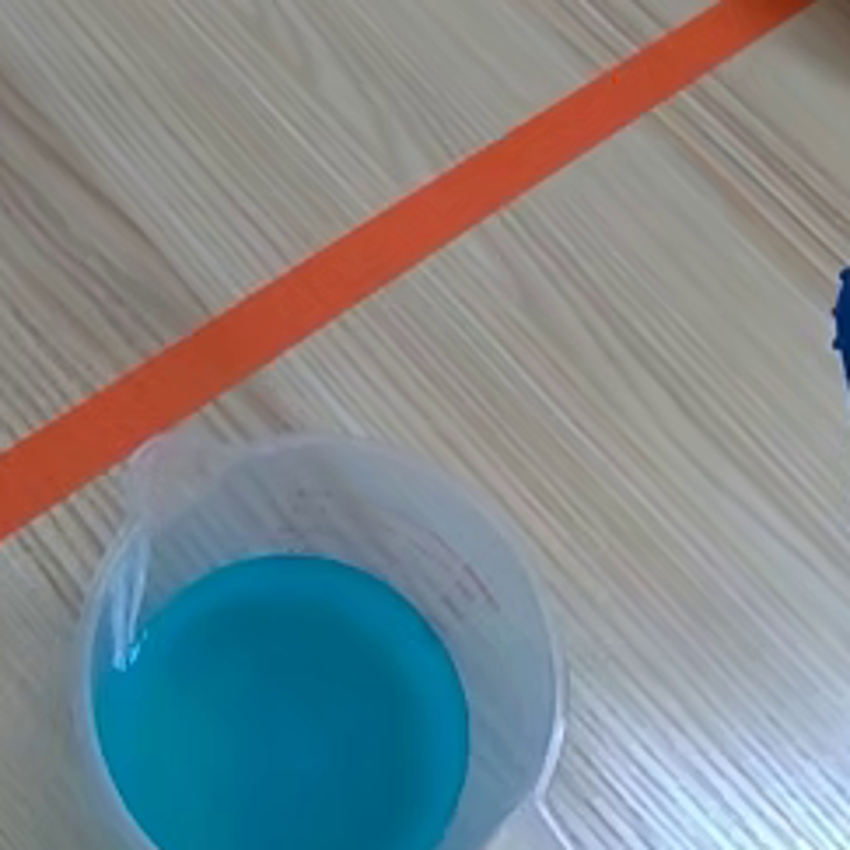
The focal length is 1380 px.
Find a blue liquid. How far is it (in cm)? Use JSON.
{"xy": [285, 722], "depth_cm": 31.8}
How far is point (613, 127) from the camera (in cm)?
44.9
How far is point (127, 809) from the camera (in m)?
0.28
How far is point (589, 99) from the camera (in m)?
0.45
